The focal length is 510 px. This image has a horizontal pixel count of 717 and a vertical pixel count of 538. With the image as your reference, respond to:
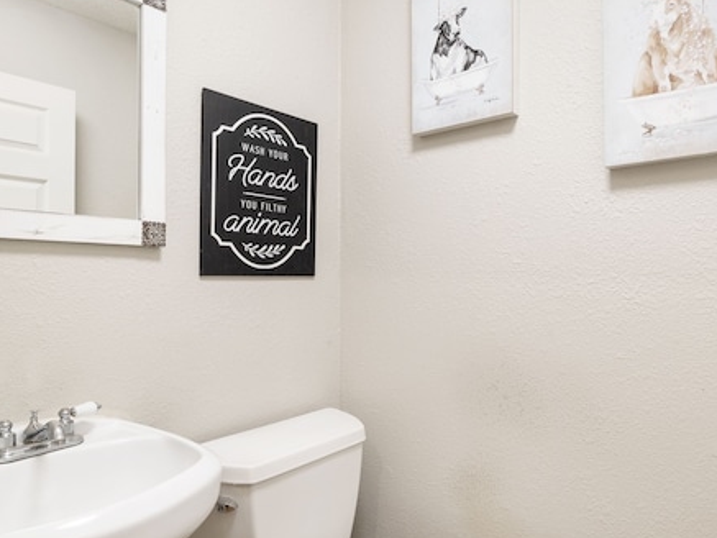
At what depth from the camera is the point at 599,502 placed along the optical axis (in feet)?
3.73

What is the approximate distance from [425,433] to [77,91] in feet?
3.98

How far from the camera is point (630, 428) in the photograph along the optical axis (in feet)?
3.61

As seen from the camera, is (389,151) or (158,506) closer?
(158,506)

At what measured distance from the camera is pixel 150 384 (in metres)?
1.20

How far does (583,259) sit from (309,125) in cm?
89

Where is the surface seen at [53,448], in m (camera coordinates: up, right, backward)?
(-0.34, -0.57, -0.96)

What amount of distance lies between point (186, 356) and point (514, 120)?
102 centimetres

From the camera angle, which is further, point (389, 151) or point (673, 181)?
point (389, 151)

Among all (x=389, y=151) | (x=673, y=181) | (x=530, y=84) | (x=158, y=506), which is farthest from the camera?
(x=389, y=151)

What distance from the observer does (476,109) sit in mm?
1313

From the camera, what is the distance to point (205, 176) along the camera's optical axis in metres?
1.31

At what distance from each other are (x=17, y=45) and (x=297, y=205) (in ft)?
2.42

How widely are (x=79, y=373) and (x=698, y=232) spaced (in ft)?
4.38

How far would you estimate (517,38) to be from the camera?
127cm

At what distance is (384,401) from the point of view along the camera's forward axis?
1537 millimetres

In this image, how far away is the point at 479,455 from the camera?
1328mm

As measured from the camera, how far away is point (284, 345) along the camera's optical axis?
150 centimetres

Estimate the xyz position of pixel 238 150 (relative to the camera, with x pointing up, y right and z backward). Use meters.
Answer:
(0.32, -0.32, -1.38)

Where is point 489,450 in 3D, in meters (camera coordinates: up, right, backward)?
(-0.48, 0.35, -1.31)

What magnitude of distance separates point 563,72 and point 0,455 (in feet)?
4.65

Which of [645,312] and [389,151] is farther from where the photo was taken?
[389,151]

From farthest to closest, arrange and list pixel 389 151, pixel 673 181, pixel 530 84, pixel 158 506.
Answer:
1. pixel 389 151
2. pixel 530 84
3. pixel 673 181
4. pixel 158 506
